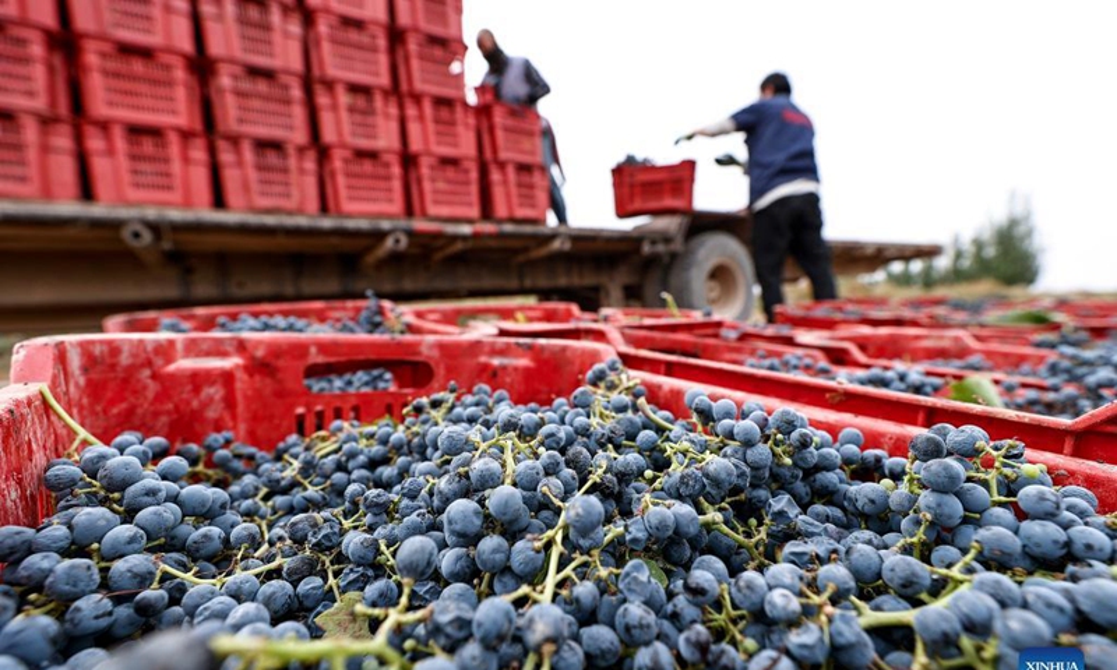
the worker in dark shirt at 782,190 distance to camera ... 4.20 m
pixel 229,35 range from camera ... 3.41 m
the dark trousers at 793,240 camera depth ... 4.42 m
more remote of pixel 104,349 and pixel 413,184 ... pixel 413,184
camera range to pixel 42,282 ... 3.16 m
